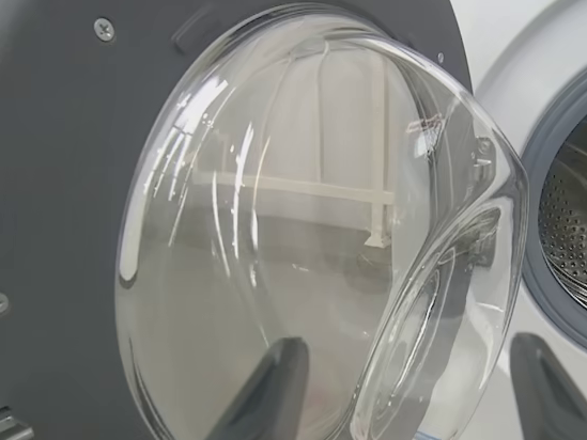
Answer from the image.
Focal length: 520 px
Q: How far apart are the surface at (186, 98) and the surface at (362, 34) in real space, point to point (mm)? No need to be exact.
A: 127 mm
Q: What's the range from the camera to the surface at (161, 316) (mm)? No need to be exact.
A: 248 mm
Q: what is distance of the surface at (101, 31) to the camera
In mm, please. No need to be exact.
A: 222 mm
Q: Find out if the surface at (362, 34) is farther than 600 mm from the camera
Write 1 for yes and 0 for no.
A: 0
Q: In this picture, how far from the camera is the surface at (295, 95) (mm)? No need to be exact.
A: 284 mm
